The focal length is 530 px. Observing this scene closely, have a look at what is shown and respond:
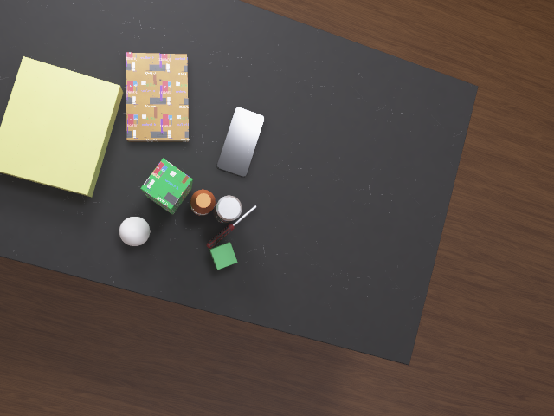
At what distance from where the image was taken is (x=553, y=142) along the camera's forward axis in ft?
8.030

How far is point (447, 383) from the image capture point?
2.288 metres

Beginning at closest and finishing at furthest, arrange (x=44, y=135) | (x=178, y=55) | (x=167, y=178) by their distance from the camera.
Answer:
(x=167, y=178) → (x=44, y=135) → (x=178, y=55)

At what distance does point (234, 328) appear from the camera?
214.5 centimetres

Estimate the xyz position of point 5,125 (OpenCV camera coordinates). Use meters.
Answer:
(-0.563, -0.172, 1.106)

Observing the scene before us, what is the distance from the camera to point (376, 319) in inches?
50.33

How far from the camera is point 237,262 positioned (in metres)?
1.182

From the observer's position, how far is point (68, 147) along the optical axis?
1.125m

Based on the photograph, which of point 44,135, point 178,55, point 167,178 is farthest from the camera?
point 178,55

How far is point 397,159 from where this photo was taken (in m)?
1.312

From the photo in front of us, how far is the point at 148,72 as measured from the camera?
1.203m

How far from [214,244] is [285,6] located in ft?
4.667

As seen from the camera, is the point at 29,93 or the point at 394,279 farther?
the point at 394,279

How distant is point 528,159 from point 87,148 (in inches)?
79.26

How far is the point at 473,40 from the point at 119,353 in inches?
79.62

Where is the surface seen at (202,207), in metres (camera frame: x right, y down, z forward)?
(-0.157, -0.001, 1.114)

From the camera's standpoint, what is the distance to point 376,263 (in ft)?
4.221

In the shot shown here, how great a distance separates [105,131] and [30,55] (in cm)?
24.9

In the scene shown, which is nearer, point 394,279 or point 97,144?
point 97,144

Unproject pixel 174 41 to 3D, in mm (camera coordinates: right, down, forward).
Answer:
(-238, -386, 1234)

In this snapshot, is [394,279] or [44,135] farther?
[394,279]

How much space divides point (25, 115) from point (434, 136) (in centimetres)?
94.4

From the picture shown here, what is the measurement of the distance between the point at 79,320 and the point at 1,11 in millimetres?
1236
